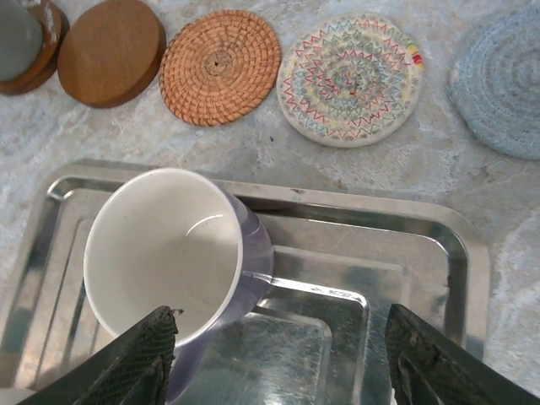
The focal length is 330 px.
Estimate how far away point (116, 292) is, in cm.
17.7
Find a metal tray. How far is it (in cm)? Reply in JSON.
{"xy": [355, 255], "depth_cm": 22.1}
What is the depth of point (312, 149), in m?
0.244
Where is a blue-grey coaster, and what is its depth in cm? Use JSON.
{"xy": [494, 89], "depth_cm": 21.6}
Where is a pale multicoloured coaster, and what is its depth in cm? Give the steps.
Position in the image: (349, 78)
Edge pixels: (300, 131), (400, 31)
Apparent size = √((400 - 300)² + (131 - 31)²) = 141 px
True size ≈ 10.2 cm
Depth = focal length × true size / apparent size = 330 × 10.2 / 141 = 23.9 cm
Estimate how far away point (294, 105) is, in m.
0.246
